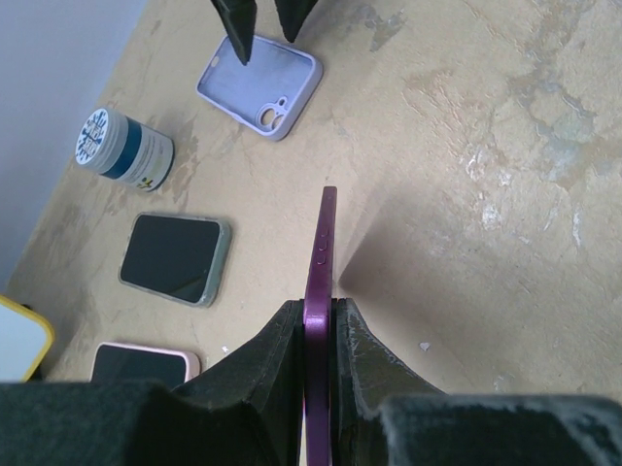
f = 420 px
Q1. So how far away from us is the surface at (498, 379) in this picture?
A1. 7.9 inches.

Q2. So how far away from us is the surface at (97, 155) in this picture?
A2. 15.8 inches.

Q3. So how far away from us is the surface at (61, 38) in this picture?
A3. 23.3 inches.

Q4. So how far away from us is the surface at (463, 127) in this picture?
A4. 9.7 inches.

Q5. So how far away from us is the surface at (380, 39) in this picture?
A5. 12.1 inches.

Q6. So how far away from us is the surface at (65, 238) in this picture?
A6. 22.4 inches.

